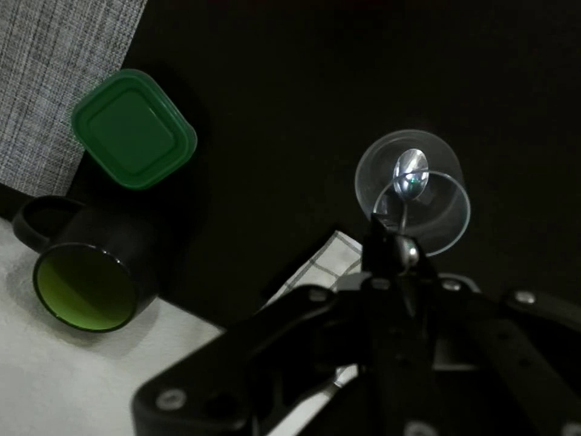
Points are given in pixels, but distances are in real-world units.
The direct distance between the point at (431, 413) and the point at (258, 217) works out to 38.4 cm.
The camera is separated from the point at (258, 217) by 45.1 cm.
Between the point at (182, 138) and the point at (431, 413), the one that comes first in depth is the point at (431, 413).
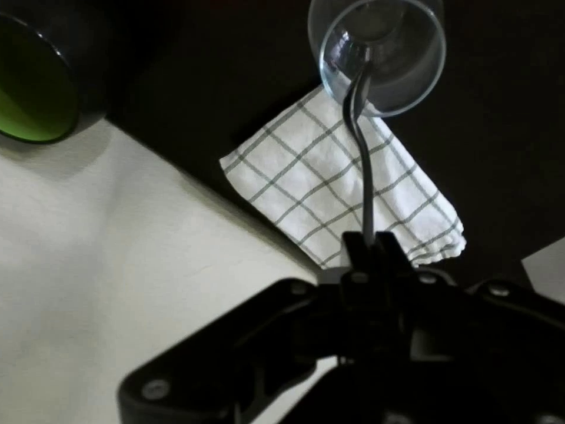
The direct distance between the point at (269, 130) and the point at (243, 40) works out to 7.4 cm.
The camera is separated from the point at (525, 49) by 33.1 cm.
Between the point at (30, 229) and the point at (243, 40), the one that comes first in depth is the point at (30, 229).
